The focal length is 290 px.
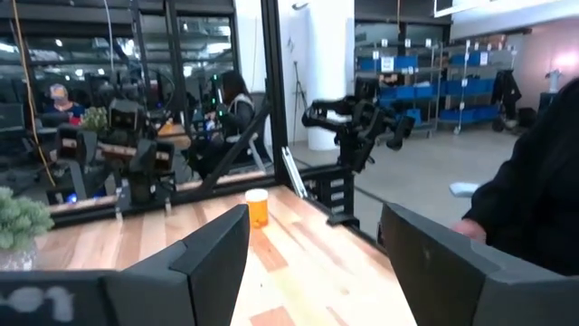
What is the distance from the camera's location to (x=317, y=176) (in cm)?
88.9

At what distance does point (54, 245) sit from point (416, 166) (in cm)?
371.8

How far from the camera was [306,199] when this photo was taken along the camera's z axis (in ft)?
2.391

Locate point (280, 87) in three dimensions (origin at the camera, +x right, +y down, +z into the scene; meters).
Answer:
(-0.031, -0.209, 0.778)

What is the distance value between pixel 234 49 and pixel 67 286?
4570mm

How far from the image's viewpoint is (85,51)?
3577 millimetres

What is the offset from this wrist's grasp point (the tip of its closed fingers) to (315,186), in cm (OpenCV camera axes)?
(6.1, 4.2, 78.3)

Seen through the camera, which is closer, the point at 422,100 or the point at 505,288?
the point at 505,288

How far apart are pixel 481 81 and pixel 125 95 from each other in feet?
17.824

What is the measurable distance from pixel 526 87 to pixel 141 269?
5784mm

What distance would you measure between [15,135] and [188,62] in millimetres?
2301

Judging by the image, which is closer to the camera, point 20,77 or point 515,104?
point 20,77

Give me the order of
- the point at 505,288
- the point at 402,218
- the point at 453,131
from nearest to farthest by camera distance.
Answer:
1. the point at 505,288
2. the point at 402,218
3. the point at 453,131

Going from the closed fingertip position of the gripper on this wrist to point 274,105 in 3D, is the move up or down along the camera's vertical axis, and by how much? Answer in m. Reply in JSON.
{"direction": "up", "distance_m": 0.180}

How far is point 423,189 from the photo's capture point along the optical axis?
292.0 centimetres

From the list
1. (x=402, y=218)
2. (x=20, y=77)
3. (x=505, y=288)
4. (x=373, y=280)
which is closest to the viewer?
(x=505, y=288)

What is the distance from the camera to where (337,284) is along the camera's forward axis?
1.342ft

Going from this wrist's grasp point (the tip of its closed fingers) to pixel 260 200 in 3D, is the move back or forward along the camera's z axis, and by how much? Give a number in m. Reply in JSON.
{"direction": "forward", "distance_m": 0.470}

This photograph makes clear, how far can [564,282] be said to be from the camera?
41 millimetres

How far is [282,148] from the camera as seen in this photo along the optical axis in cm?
81.4

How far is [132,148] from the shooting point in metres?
0.544

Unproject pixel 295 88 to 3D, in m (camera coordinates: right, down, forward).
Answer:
(0.054, -1.176, 4.441)

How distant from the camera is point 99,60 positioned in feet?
11.936

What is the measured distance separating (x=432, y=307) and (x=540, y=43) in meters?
5.825

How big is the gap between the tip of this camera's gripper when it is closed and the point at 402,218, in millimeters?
32

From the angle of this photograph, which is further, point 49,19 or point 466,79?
point 466,79

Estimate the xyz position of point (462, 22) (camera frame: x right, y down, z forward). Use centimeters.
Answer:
(277.1, -233.0, 469.8)
